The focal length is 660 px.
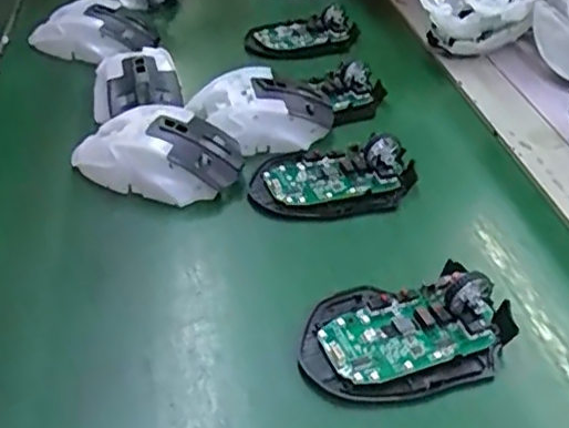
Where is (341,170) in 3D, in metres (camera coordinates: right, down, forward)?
(0.038, -0.030, 0.447)

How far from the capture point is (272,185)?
1.409 feet

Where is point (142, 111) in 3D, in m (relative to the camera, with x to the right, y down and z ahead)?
(-0.094, -0.068, 0.442)

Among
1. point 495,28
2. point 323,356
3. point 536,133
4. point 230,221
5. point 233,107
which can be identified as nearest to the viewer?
point 323,356

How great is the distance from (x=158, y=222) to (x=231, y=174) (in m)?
0.06

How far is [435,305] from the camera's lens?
351 mm

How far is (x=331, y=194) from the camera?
43.2 cm

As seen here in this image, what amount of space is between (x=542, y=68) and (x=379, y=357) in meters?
0.42

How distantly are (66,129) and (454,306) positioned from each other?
13.21 inches

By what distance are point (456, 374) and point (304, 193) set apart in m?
0.15

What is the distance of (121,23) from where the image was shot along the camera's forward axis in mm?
557

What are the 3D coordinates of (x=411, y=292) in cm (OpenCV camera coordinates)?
(6.8, 4.2, 35.8)

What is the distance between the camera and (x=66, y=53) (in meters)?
0.56

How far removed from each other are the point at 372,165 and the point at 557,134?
185 millimetres

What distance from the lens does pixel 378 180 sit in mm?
443

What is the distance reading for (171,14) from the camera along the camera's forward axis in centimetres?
67.8

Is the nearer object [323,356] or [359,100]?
[323,356]

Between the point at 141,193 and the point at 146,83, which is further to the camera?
the point at 146,83

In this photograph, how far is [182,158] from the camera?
1.375 ft

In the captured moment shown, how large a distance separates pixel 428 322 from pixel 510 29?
375 millimetres

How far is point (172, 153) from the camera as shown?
1.365ft

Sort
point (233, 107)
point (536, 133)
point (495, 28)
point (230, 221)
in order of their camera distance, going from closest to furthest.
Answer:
point (230, 221) < point (233, 107) < point (536, 133) < point (495, 28)

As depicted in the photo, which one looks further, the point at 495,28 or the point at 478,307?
the point at 495,28
